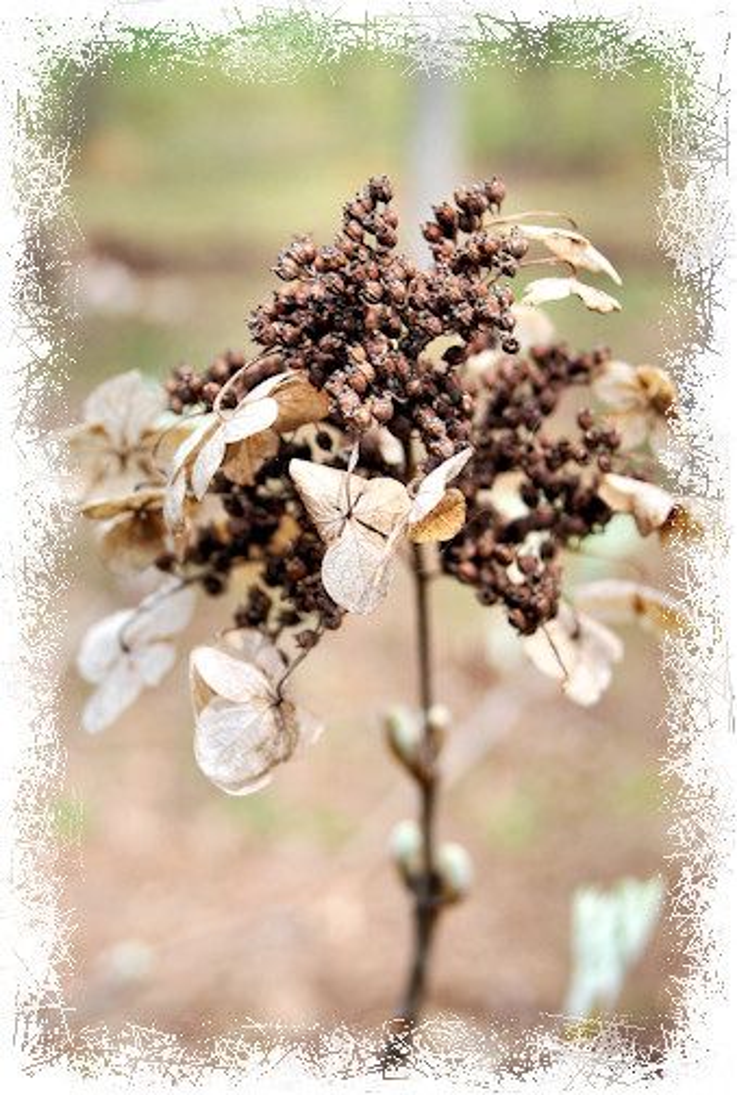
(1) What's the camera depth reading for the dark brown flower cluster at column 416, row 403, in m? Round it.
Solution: about 0.47 m
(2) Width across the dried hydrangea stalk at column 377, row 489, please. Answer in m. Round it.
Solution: about 0.16 m
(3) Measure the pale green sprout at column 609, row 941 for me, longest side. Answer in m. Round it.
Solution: about 0.05 m
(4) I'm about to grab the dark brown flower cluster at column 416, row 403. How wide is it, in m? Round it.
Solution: about 0.11 m
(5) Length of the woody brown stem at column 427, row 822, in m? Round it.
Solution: about 0.15 m
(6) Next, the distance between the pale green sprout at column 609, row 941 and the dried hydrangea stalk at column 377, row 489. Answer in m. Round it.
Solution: about 0.22 m
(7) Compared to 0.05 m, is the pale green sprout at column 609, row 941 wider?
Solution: no
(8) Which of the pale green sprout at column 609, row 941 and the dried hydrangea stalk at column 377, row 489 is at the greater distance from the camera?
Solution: the pale green sprout
